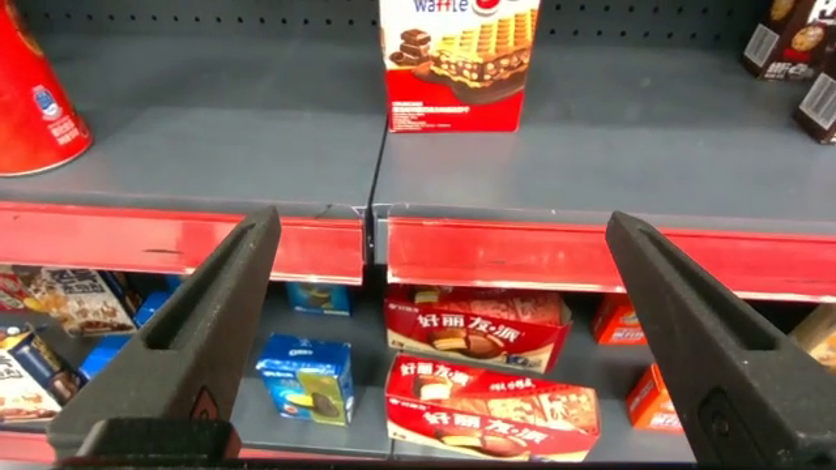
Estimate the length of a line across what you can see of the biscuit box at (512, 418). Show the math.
Actual size ≈ 22.0 cm
Endpoints: (386, 395), (599, 434)
Size in pixels = √((599 - 386)² + (434 - 395)²) = 217 px
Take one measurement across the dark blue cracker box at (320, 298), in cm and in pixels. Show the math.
Actual size ≈ 8.8 cm
Endpoints: (289, 296), (348, 300)
Size in pixels = √((348 - 289)² + (300 - 296)²) = 59 px
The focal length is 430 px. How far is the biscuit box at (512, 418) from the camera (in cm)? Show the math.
Distance = focal length · actual size / size in pixels = 430 · 22.0 / 217 = 43.6 cm
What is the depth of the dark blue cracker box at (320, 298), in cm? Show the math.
Distance = focal length · actual size / size in pixels = 430 · 8.8 / 59 = 64.1 cm
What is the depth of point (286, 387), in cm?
48.5
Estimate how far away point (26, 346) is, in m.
0.46
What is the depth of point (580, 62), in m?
0.40
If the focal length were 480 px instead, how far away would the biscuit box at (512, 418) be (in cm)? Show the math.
Distance = focal length · actual size / size in pixels = 480 · 22.0 / 217 = 48.7 cm
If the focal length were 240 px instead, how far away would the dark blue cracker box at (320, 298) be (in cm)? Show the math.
Distance = focal length · actual size / size in pixels = 240 · 8.8 / 59 = 35.8 cm
